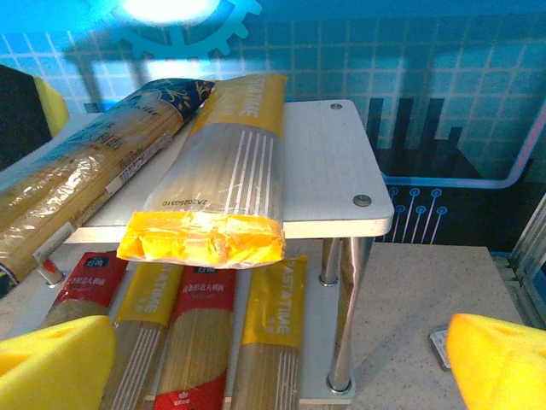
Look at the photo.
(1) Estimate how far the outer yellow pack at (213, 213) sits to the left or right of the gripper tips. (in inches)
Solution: left: 1.4in
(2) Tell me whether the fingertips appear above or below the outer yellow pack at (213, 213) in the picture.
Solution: below
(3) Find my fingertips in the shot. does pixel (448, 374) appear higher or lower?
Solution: lower
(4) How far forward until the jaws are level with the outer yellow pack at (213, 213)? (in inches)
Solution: about 3.8in
